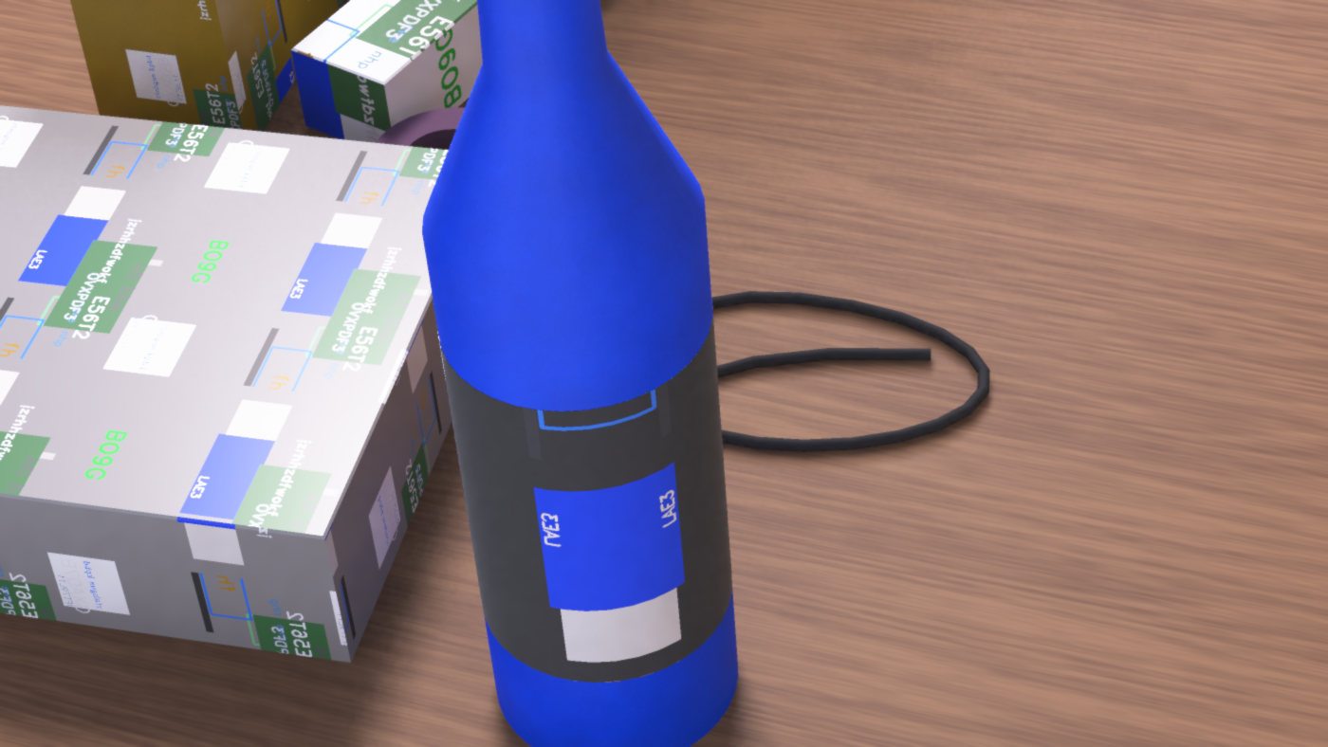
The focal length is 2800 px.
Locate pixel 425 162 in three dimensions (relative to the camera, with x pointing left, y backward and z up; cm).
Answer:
(8.3, -97.5, 7.4)

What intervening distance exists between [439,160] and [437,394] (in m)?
0.09

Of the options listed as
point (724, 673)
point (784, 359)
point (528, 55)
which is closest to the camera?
point (528, 55)

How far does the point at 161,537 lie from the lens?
0.86 metres

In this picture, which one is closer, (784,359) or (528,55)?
(528,55)

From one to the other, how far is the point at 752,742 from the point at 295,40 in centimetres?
39.4

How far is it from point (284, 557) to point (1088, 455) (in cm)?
27.0

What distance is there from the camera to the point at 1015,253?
3.305 ft

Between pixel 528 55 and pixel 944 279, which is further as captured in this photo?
pixel 944 279

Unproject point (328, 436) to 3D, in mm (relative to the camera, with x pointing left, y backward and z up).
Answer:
(105, -877, -20)

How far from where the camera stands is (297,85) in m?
1.11

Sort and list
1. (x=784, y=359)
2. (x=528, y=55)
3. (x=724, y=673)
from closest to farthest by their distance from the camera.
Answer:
1. (x=528, y=55)
2. (x=724, y=673)
3. (x=784, y=359)

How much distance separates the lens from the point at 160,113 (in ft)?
3.53

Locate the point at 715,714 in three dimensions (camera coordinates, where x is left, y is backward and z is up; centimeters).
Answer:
(-1.6, -85.3, -10.4)

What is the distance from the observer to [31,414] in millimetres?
893

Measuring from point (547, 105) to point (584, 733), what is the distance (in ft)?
0.72

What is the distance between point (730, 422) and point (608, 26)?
0.24 meters

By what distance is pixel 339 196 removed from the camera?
96.4cm

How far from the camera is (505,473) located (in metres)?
0.77

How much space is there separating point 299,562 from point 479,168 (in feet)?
0.62

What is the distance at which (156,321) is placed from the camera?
922 millimetres

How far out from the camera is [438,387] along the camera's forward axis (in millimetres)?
941

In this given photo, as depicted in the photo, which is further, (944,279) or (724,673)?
(944,279)
